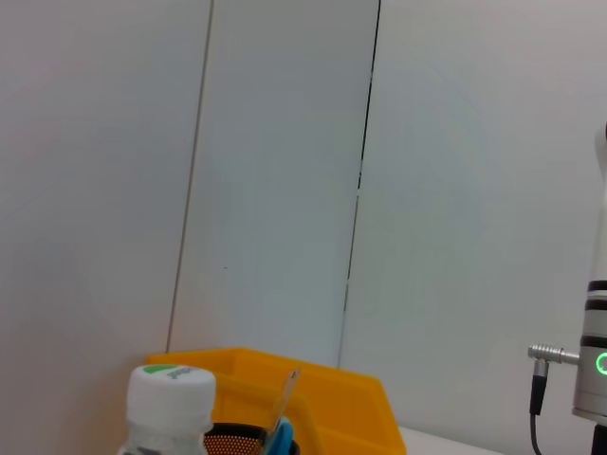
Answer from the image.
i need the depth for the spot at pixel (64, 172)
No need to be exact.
48 cm
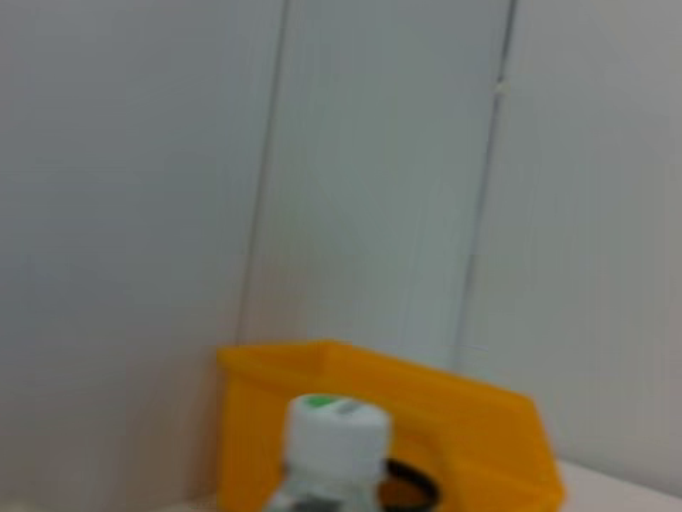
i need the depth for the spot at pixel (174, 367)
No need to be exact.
61 cm
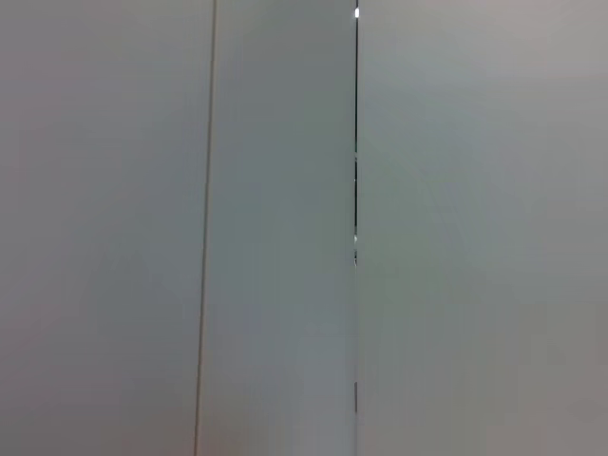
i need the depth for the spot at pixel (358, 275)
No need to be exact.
92 cm
